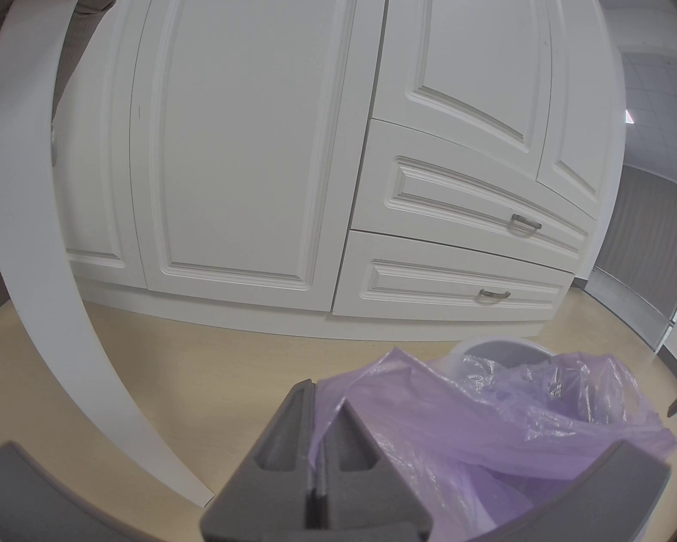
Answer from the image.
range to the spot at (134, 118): 0.23 m
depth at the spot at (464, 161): 0.35 m
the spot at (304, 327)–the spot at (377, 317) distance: 0.16 m
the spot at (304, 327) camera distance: 0.47 m
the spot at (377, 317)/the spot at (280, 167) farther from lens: The spot at (377, 317)
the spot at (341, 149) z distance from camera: 0.32 m
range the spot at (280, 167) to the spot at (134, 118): 0.28 m
